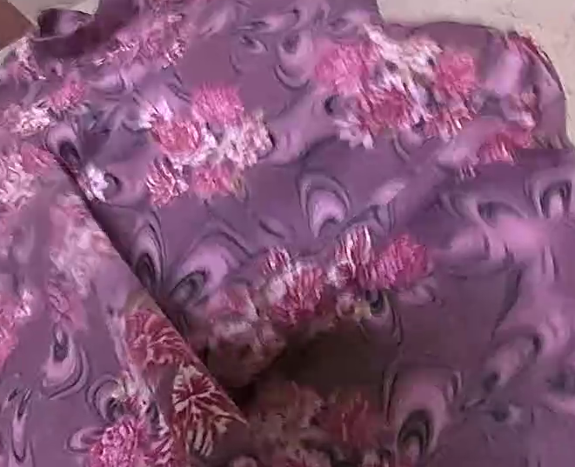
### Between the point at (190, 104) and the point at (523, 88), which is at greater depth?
The point at (190, 104).

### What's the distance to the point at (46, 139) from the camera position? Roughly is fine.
247 mm.

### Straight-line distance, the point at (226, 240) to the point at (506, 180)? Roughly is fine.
90 mm.

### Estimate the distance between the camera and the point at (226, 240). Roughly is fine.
171 mm.

